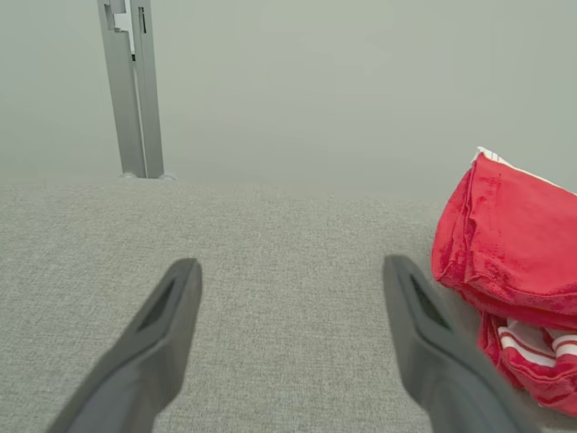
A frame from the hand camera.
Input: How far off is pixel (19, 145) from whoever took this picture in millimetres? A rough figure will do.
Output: 779
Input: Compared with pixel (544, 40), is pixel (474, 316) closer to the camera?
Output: Yes
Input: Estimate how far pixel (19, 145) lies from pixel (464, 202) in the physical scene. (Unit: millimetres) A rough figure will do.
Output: 757
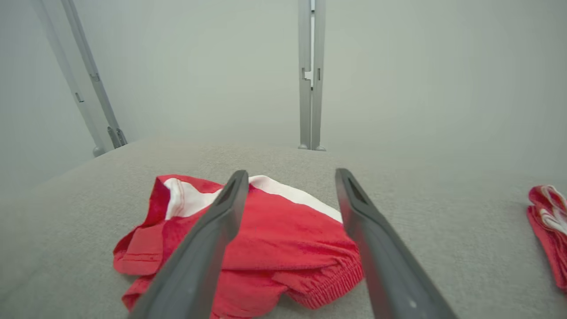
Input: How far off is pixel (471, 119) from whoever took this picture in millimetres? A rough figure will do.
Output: 589
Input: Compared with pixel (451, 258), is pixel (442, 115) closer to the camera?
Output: No
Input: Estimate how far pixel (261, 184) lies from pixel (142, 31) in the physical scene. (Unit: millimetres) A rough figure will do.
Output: 926
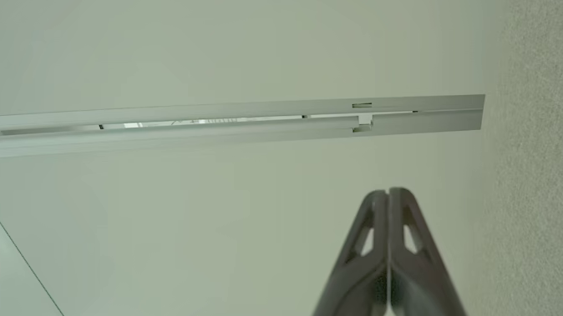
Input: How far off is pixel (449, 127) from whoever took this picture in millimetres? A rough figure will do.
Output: 730
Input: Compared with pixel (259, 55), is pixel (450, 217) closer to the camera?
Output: No
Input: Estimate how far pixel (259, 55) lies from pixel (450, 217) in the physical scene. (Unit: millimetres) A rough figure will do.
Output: 509
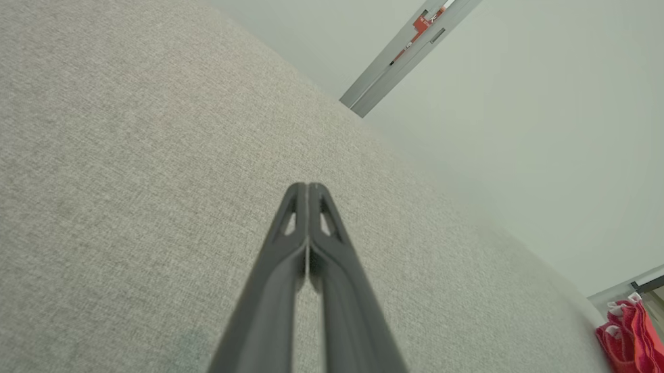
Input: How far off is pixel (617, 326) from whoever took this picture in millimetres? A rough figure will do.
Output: 488
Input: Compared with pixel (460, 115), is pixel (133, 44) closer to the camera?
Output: Yes
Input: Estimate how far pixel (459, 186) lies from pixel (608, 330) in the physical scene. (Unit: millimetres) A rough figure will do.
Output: 441
